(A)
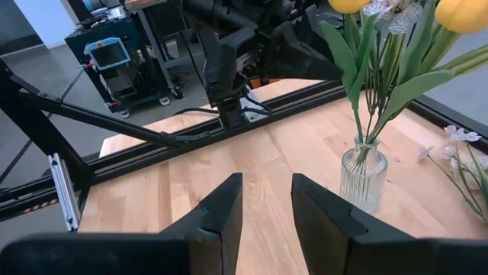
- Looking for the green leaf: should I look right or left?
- right
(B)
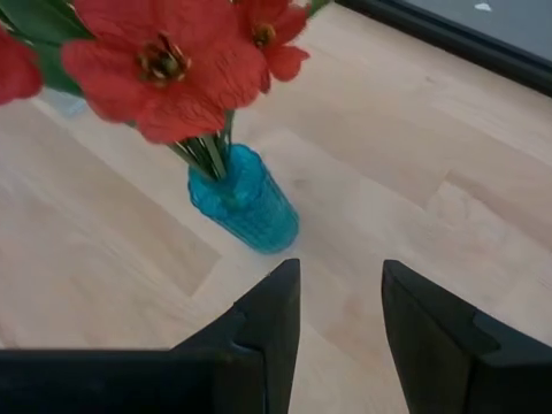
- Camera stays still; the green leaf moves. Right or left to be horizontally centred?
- right
